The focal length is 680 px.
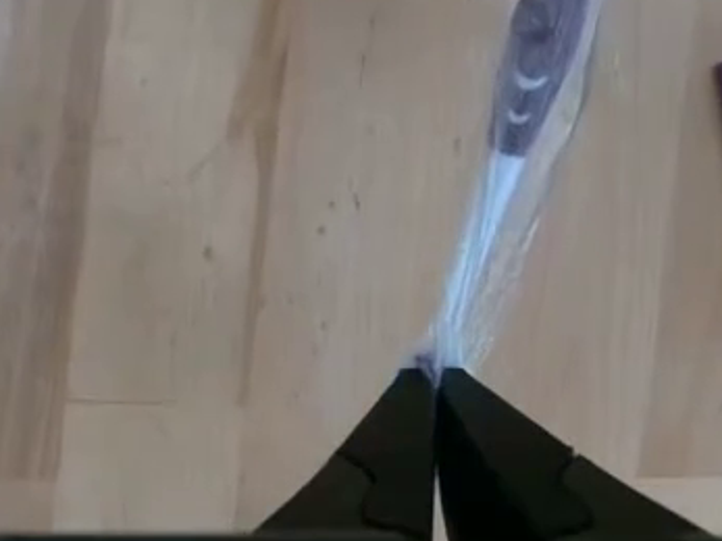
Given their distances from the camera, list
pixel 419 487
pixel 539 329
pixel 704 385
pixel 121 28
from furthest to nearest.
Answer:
1. pixel 704 385
2. pixel 539 329
3. pixel 121 28
4. pixel 419 487

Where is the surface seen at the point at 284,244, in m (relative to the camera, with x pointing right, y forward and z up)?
(-0.022, 0.188, 0.007)

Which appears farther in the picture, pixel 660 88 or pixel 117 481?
pixel 660 88

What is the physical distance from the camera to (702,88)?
9.13 inches

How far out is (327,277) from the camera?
19.3 cm

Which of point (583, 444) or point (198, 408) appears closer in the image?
point (198, 408)

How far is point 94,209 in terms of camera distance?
172mm

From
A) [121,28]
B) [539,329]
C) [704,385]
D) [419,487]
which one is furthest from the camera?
[704,385]

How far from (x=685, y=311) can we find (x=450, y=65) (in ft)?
0.395

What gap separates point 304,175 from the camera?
0.189 metres

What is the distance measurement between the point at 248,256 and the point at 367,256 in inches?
1.36

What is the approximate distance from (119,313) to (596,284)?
5.86 inches

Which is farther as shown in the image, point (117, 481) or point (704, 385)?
point (704, 385)

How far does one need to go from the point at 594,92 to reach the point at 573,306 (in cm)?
7.0

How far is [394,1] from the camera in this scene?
0.195 m

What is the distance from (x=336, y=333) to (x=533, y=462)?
12.7 centimetres

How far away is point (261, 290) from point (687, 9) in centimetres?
17.4

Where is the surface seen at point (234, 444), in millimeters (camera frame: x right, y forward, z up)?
(-36, 187, -49)

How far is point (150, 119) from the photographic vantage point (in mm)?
175

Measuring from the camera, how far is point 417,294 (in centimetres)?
20.2

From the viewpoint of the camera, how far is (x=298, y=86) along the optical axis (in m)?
0.187

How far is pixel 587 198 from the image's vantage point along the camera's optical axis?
8.64 inches

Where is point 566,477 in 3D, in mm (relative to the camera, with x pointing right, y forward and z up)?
(21, 67, -21)
